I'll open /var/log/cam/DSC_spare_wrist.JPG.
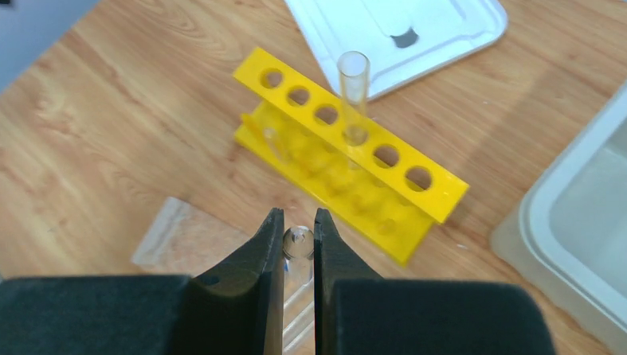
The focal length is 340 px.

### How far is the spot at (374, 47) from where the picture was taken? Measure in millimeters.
408 mm

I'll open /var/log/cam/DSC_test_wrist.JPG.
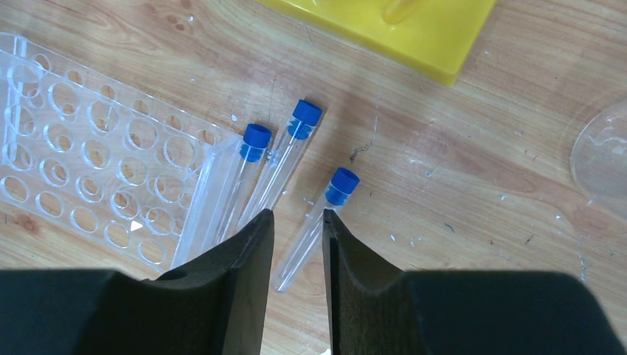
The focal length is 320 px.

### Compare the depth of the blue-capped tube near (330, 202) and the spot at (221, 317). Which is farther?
the blue-capped tube near (330, 202)

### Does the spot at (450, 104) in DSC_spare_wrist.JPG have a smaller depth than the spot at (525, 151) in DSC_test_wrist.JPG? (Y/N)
N

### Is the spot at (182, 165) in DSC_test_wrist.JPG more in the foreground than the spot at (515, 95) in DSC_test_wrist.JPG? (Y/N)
N

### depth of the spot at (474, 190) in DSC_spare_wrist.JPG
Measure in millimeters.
354 mm

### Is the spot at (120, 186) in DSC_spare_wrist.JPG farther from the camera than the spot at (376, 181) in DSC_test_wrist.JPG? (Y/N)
Y

